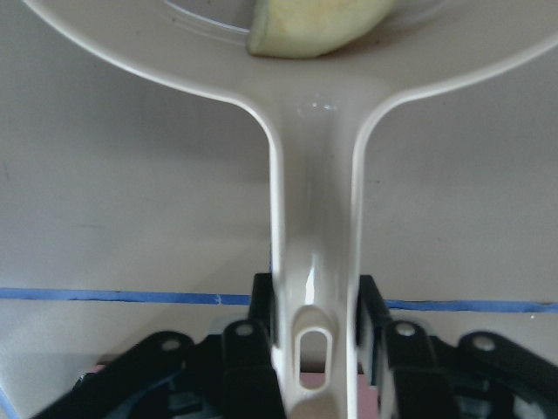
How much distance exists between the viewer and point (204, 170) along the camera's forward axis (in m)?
0.21

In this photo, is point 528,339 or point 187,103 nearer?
point 187,103

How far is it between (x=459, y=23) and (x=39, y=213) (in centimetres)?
22.7

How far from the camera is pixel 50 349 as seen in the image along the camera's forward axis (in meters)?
0.28

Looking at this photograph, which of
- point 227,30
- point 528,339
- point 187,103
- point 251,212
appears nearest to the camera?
point 227,30

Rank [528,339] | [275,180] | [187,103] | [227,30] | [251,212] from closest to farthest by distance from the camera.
[275,180], [227,30], [187,103], [251,212], [528,339]

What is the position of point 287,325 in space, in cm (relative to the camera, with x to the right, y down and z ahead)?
(0.2, 4.3, 14.9)

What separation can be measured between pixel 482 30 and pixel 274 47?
77 mm

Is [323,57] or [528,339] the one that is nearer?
[323,57]

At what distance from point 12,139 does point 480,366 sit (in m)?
0.22

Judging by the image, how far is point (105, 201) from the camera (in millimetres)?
221

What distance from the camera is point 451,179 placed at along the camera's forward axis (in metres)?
0.22

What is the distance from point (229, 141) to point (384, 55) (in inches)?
3.42

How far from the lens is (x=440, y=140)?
208mm

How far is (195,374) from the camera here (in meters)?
0.10

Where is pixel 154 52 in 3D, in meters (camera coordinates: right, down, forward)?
(-0.045, -0.055, 0.143)

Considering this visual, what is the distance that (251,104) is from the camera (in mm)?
140

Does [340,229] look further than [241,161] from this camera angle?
No

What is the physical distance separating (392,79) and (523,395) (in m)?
0.10

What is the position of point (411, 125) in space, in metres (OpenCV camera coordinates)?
(0.065, -0.042, 0.204)

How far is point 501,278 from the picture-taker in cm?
24.9

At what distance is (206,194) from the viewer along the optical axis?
220 millimetres

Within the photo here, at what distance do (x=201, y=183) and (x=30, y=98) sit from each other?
0.297 feet
